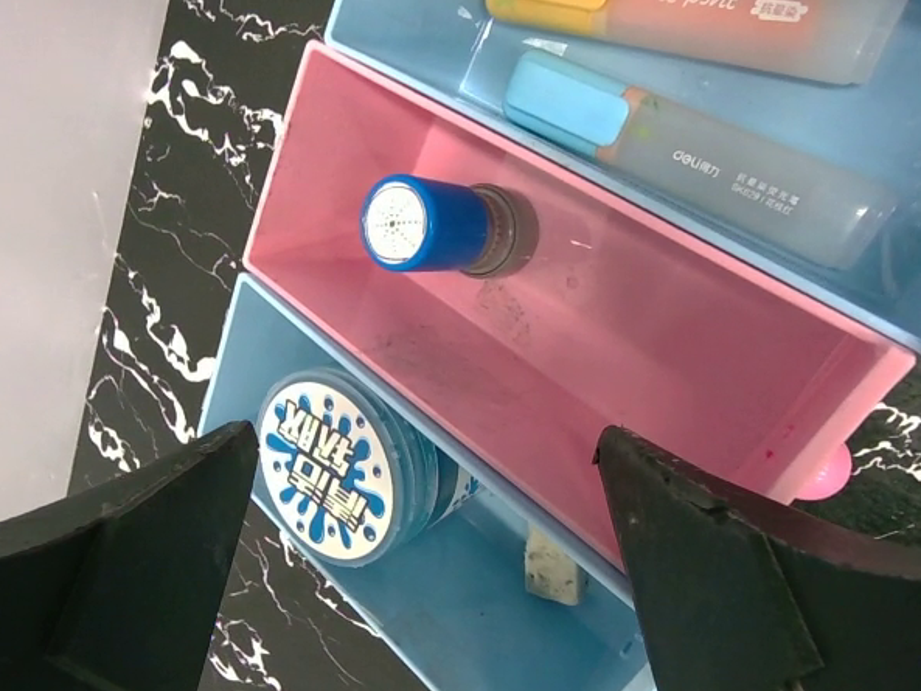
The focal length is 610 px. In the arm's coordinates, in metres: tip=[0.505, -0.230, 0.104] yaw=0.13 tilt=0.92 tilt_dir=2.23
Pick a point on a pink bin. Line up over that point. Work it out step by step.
Pink bin: pixel (713, 343)
Where the gripper would land: (480, 423)
Offset right in the image: about 0.050 m
Offset up in the image: about 0.022 m
Image right, in the arm's axes = (cos(yaw), sin(yaw)) = (cos(0.13), sin(0.13)) = (0.992, 0.130)
Image up, in the arm's axes = (-sin(yaw), cos(yaw)) = (-0.130, 0.992)
Move = offset right * image right + offset up * image up = 0.050 * (0.992, 0.130) + 0.022 * (-0.130, 0.992) = (0.047, 0.028) m
Target = tip + move = (0.505, -0.230) + (0.047, 0.028) = (0.552, -0.202) m
Length of the move = sqrt(0.047^2 + 0.028^2) = 0.055 m
Lined up before the move (within 0.02 m)? 0.055 >= 0.02, so no
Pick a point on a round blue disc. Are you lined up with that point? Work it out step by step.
Round blue disc: pixel (325, 469)
Where the gripper would land: (480, 423)
Offset right in the image: about -0.049 m
Offset up in the image: about -0.019 m
Image right, in the arm's axes = (cos(yaw), sin(yaw)) = (cos(0.13), sin(0.13)) = (0.992, 0.130)
Image up, in the arm's axes = (-sin(yaw), cos(yaw)) = (-0.130, 0.992)
Move = offset right * image right + offset up * image up = -0.049 * (0.992, 0.130) + (-0.019) * (-0.130, 0.992) = (-0.046, -0.025) m
Target = tip + move = (0.505, -0.230) + (-0.046, -0.025) = (0.459, -0.255) m
Length of the move = sqrt((-0.046)^2 + (-0.025)^2) = 0.052 m
Lined up (within 0.02 m)? 0.052 >= 0.02, so no
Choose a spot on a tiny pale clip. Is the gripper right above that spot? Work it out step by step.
Tiny pale clip: pixel (553, 567)
Where the gripper would land: (480, 423)
Offset right in the image: about 0.003 m
Offset up in the image: about -0.061 m
Image right, in the arm's axes = (cos(yaw), sin(yaw)) = (cos(0.13), sin(0.13)) = (0.992, 0.130)
Image up, in the arm's axes = (-sin(yaw), cos(yaw)) = (-0.130, 0.992)
Move = offset right * image right + offset up * image up = 0.003 * (0.992, 0.130) + (-0.061) * (-0.130, 0.992) = (0.011, -0.060) m
Target = tip + move = (0.505, -0.230) + (0.011, -0.060) = (0.516, -0.290) m
Length of the move = sqrt(0.011^2 + (-0.060)^2) = 0.061 m
Lined up (within 0.02 m)? 0.061 >= 0.02, so no
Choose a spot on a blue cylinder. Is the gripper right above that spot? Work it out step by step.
Blue cylinder: pixel (435, 225)
Where the gripper would land: (480, 423)
Offset right in the image: about -0.012 m
Offset up in the image: about 0.054 m
Image right, in the arm's axes = (cos(yaw), sin(yaw)) = (cos(0.13), sin(0.13)) = (0.992, 0.130)
Image up, in the arm's axes = (-sin(yaw), cos(yaw)) = (-0.130, 0.992)
Move = offset right * image right + offset up * image up = -0.012 * (0.992, 0.130) + 0.054 * (-0.130, 0.992) = (-0.019, 0.052) m
Target = tip + move = (0.505, -0.230) + (-0.019, 0.052) = (0.486, -0.178) m
Length of the move = sqrt((-0.019)^2 + 0.052^2) = 0.055 m
Lined up (within 0.02 m)? 0.055 >= 0.02, so no
